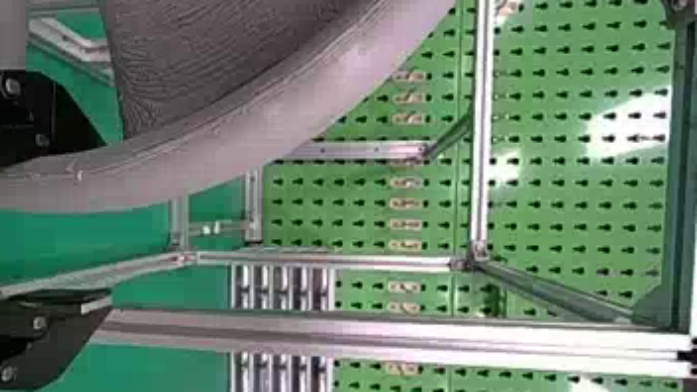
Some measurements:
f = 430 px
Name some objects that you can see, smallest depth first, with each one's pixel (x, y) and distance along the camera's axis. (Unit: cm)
aluminum frame: [92, 56]; 39.6 cm
aluminum frame: [179, 210]; 62.3 cm
aluminum frame: [218, 226]; 79.4 cm

